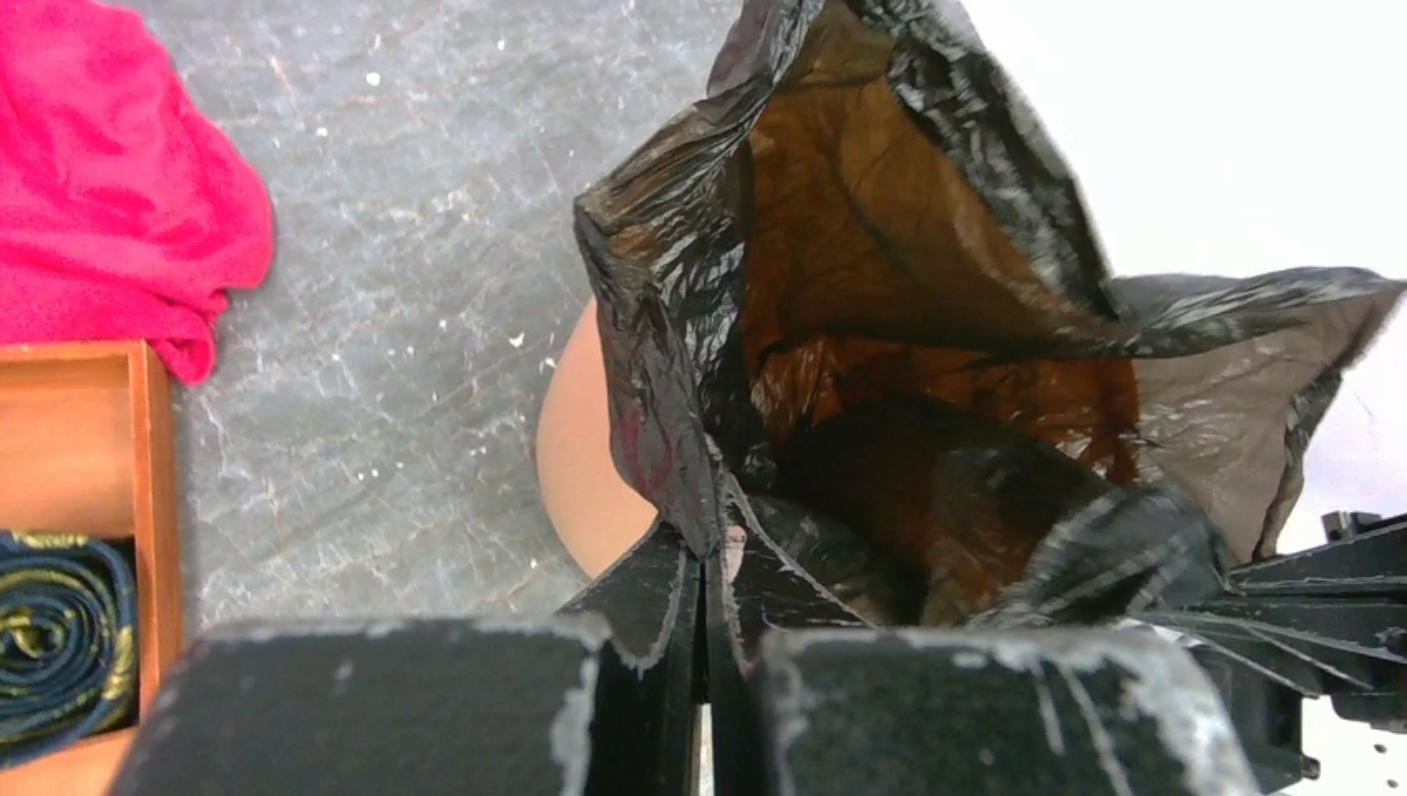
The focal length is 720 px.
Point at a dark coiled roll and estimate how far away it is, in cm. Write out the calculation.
Position in the image: (58, 639)
Edges: (70, 534), (70, 743)
Size in the image = 743 - 534 = 209 px
Real size ≈ 8.0 cm
Depth = focal length × real size / size in the image = 720 × 8.0 / 209 = 27.6 cm
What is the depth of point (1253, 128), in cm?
62.9
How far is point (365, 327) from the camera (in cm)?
42.3
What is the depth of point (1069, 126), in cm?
76.0
